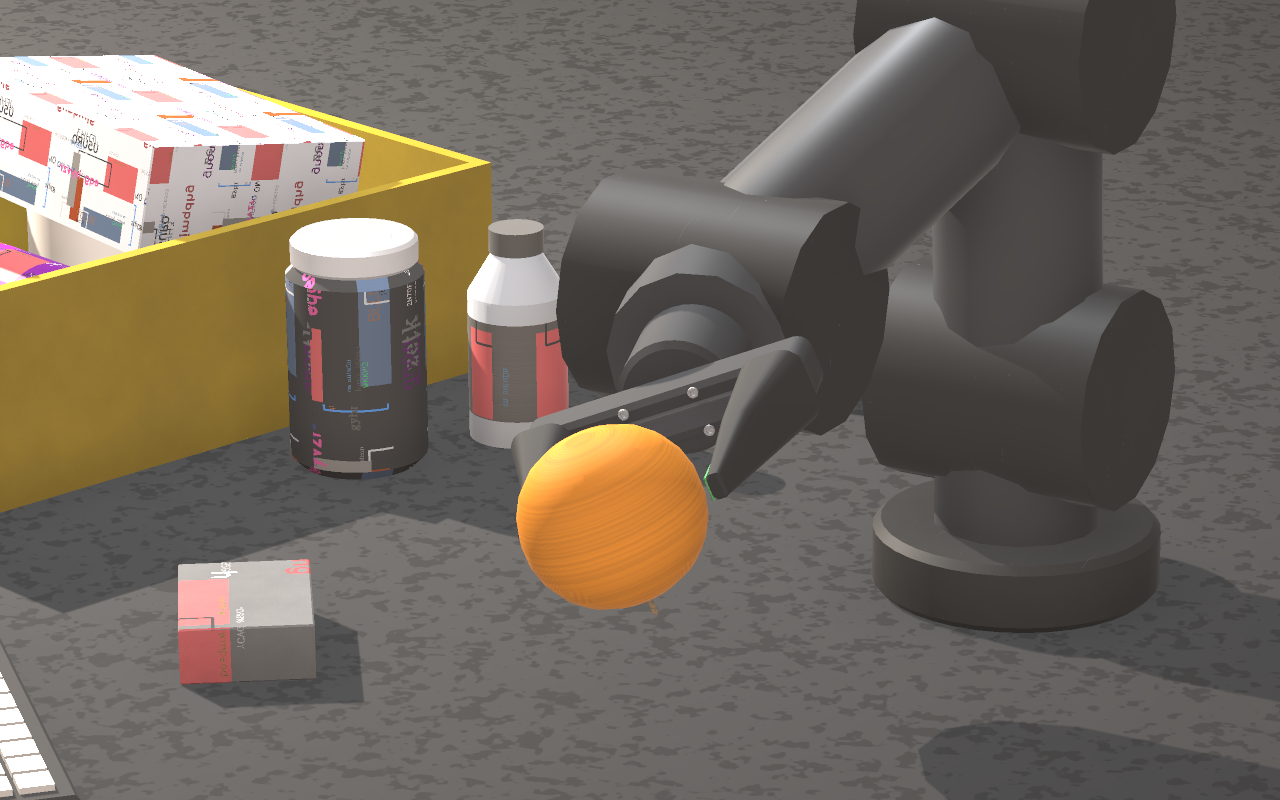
For this image, determine the depth of the jar at (356,348). (in m)
2.52

Is the separation between the bottle at (514,336) and the camera under 6 m?
yep

i need the depth for point (921,243)
(in m)
2.95

Depth estimate for the box at (157,149), please. (in m)
2.56

Using depth, how far is the box at (157,149) from the bottle at (514,336), in m?
0.22

Distance of point (1156,437) from the lens, in m?
2.37

the depth at point (73,234), in m?
2.76

How far is point (671,632) from me, looking through this camera, in m?
2.34

